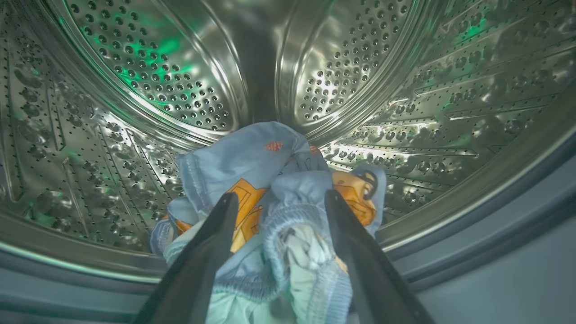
Pixel (452, 310) is less than 4 cm from camera, true? Write 1 for yes and 0 for no. -> 0
What is the Euclidean distance between pixel (452, 310) and pixel (456, 266)? Answer in a sentence. -> The segment joining pixel (452, 310) and pixel (456, 266) has a length of 2 cm.
Pixel (517, 299) vs pixel (456, 266): is the first one farther from the camera? Write 1 for yes and 0 for no. -> 0
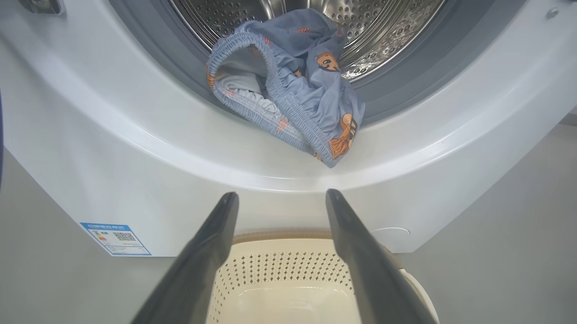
Pixel (463, 190) is less than 50 cm from camera, true? Write 1 for yes and 0 for no. -> 1
What is the Euclidean distance between pixel (463, 190) and pixel (205, 109)? Answer in a sentence. -> The segment joining pixel (463, 190) and pixel (205, 109) has a length of 34 cm.
Pixel (205, 109) vs pixel (152, 73): is the first one farther from the camera? Write 1 for yes and 0 for no. -> 1
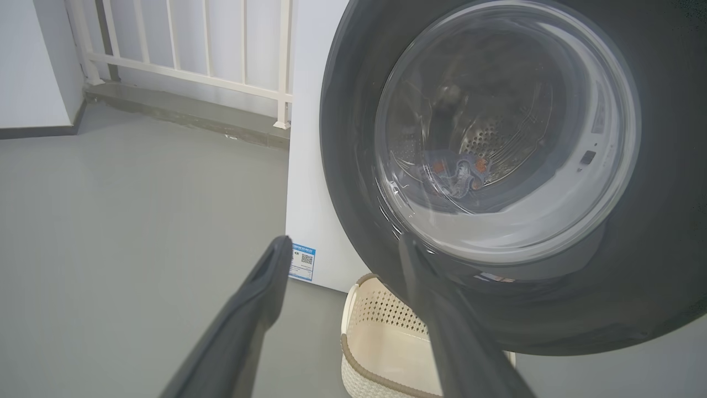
The white railing at (189, 75) is less than 200 cm from camera, true? Write 1 for yes and 0 for no. -> 1
What is the Euclidean distance between pixel (588, 69) and the white railing at (189, 75)? Answer in a sentence. -> The segment joining pixel (588, 69) and the white railing at (189, 75) has a length of 146 cm.
Pixel (616, 373) vs pixel (643, 85): is the first one farther from the camera? Write 1 for yes and 0 for no. -> 1
